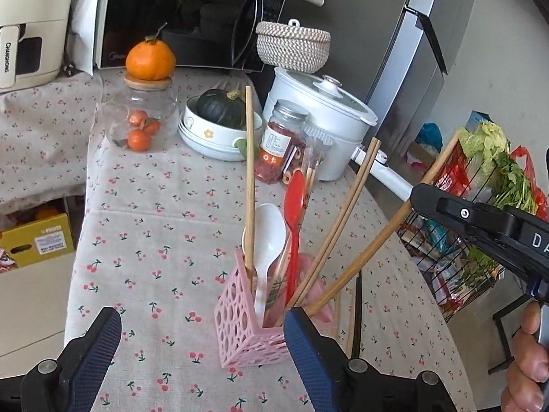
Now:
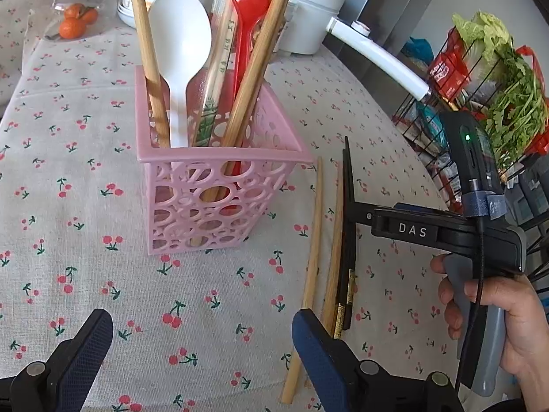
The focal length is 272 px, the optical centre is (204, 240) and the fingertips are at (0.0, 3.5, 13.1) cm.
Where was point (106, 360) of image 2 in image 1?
out of view
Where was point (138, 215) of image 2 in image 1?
[213, 338]
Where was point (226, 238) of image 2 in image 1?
[274, 359]
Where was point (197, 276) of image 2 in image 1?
[253, 382]
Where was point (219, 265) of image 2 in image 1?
[267, 375]
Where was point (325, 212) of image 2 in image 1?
[339, 334]
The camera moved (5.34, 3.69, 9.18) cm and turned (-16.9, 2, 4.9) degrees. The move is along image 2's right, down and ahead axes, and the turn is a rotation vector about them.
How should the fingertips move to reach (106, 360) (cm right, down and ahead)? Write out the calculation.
Match in image 1: out of view, so can't triangulate
Estimated depth ≈ 14.6 cm
Right of the camera ≈ -5.9 cm
Down from the camera ≈ 7.3 cm
Offset = (right, down, depth) - fingertips = (-5.9, 7.3, 14.6) - (0.0, 3.5, 13.1) = (-5.9, 3.8, 1.5) cm
Would closing now pinch that exact spot? no
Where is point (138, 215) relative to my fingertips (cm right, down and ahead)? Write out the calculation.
Match in image 1: (213, 338)
Lens distortion: small
Without the rotation = (213, 338) rotated by (16.9, -2, -4.9) degrees = (208, 253)
Parallax in x = 208 - 138 = 70 px
Pixels from centre = 208 - 204 = 4 px
Depth = (focal length · move right - pixels from centre · move ahead) / parallax = (272 · 5.34 - 4 · 9.18) / 70 = (1452.48 - 36.72) / 70 = 1415.76 / 70 = 20.2 cm
Right of the camera = (x - centre x) · depth / focal length = (138 - 204) · 20.2 / 272 = -4.9 cm
Down from the camera = (y - centre y) · depth / focal length = (215 - 240) · 20.2 / 272 = -1.9 cm
Offset = (right, down, depth) - fingertips = (-4.9, -1.9, 20.2) - (0.0, 3.5, 13.1) = (-4.9, -5.4, 7.1) cm
Would closing now pinch that exact spot? no
